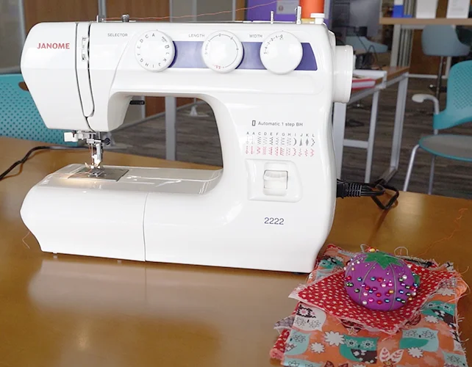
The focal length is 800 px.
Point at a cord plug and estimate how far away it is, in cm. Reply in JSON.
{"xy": [348, 189], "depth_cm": 107.0}
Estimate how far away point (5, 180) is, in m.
1.193
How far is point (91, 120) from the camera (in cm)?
96.2
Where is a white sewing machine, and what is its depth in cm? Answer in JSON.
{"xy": [250, 122], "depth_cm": 91.1}
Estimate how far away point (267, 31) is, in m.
0.892
